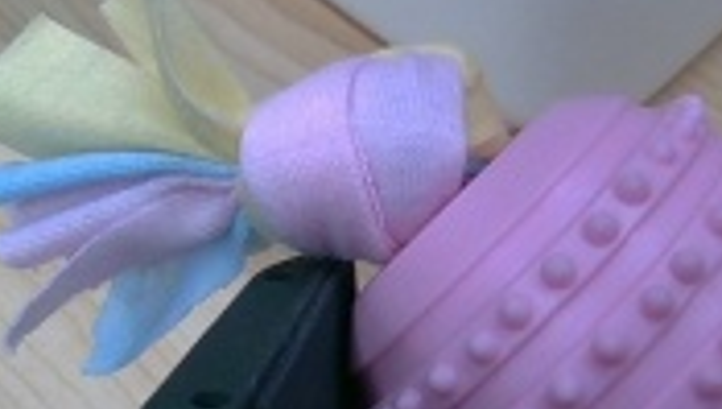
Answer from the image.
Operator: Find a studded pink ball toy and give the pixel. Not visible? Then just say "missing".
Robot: 625,365
